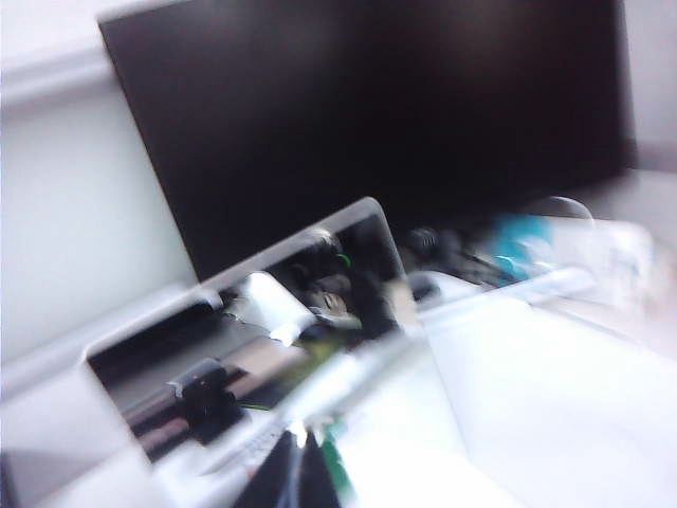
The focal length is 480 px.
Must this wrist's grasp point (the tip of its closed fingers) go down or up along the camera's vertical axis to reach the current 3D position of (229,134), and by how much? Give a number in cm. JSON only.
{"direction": "up", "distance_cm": 16.7}

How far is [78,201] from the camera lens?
1.816ft

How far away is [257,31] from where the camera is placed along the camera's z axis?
0.491 metres

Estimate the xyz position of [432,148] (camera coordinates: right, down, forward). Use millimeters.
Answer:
(99, -125, 561)

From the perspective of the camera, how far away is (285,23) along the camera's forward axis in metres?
0.493

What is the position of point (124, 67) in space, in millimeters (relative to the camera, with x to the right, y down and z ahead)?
(-223, -188, 483)

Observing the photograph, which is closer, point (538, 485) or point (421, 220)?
point (538, 485)

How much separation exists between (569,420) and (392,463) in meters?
0.155

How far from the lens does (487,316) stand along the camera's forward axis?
57.0cm

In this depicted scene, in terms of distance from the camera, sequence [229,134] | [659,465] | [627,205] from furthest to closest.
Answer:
[627,205] → [229,134] → [659,465]

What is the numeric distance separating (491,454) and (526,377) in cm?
9.8

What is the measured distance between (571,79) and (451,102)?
0.496 ft

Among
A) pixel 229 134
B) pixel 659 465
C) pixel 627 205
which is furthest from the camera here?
pixel 627 205

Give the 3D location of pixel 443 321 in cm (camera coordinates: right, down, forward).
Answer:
(11.5, 7.9, 57.4)

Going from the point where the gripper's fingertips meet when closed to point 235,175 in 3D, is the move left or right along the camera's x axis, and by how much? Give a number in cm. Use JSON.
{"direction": "left", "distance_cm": 11.4}

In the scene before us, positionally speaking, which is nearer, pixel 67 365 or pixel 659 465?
pixel 659 465

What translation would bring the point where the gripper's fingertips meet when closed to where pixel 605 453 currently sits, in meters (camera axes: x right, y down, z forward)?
(0.211, 0.117, 0.283)

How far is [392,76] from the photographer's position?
527 millimetres

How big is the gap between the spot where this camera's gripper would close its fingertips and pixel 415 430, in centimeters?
37.6

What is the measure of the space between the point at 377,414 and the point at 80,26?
1.662ft

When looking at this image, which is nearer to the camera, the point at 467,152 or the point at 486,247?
the point at 467,152

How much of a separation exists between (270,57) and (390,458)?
1.339ft

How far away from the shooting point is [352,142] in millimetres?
541

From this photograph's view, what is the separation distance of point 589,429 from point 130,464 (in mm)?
446

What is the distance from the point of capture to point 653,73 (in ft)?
1.903

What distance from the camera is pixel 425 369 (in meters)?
0.513

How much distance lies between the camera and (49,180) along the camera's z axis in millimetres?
534
